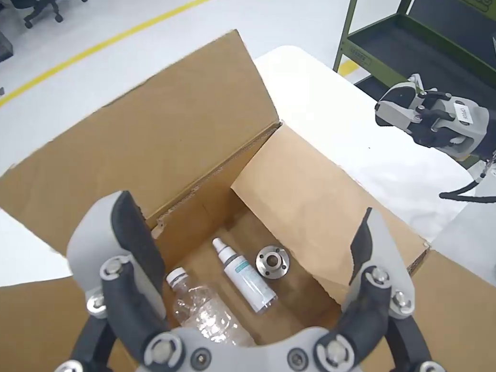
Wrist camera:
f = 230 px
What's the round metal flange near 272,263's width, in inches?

about 2.3 in

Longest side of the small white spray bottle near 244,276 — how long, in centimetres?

about 13.9 cm

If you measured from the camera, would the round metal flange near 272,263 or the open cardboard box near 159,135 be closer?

the open cardboard box

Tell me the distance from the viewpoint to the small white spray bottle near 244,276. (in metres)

about 0.353 m

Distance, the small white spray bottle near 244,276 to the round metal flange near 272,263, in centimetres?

about 5.3 cm

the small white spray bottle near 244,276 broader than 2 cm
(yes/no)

yes

